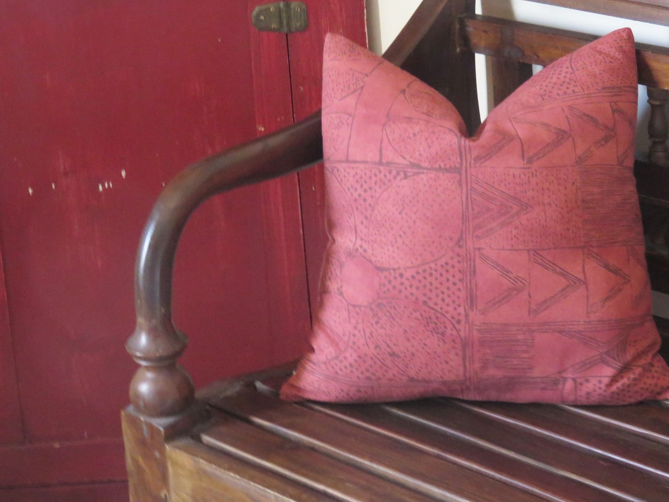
Would a 0.8 metres slot accommodate the square throw pillow at (484, 241) widthwise? (yes/no)

Yes.

What is the true 3D distance from the square throw pillow at (484, 241) to the vertical wooden post at (444, 8)? Use a full sentence.

Going straight from the square throw pillow at (484, 241) to the vertical wooden post at (444, 8) covers 0.44 metres.

Could you check which is nearer to the camera, the vertical wooden post at (444, 8) or the square throw pillow at (484, 241)? Use a full sentence.

Between the vertical wooden post at (444, 8) and the square throw pillow at (484, 241), the lens is nearest to the square throw pillow.

